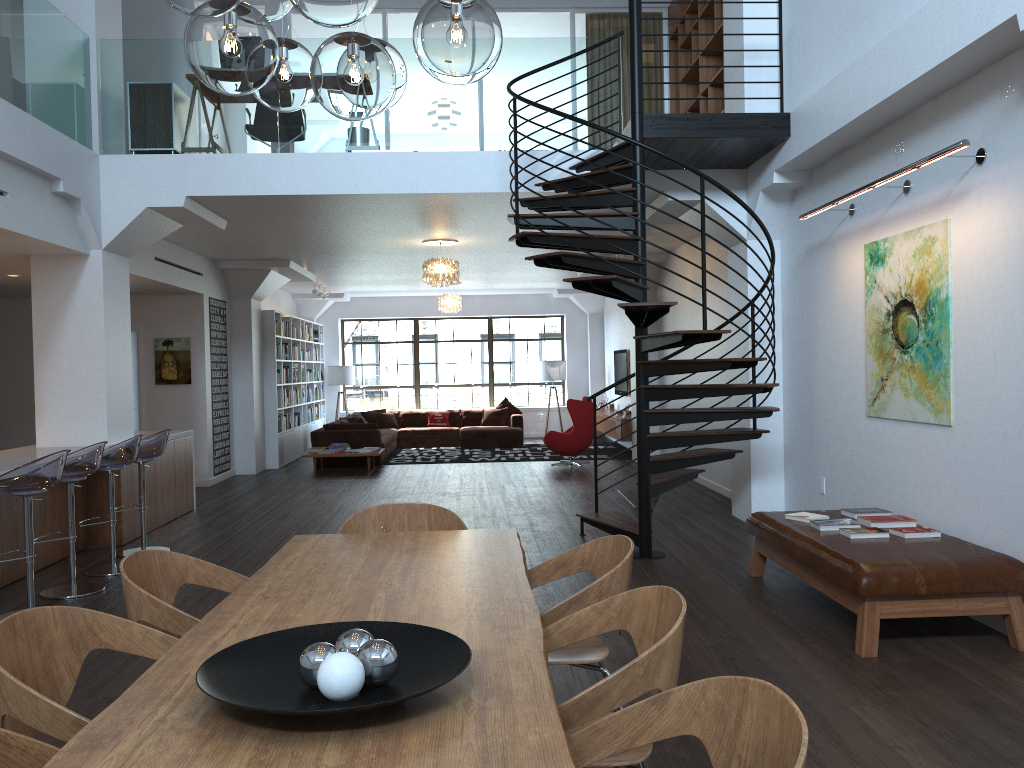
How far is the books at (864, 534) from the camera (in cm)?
505.9
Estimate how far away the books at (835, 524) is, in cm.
532.0
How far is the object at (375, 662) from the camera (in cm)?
194.5
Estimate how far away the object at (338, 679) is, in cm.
186.6
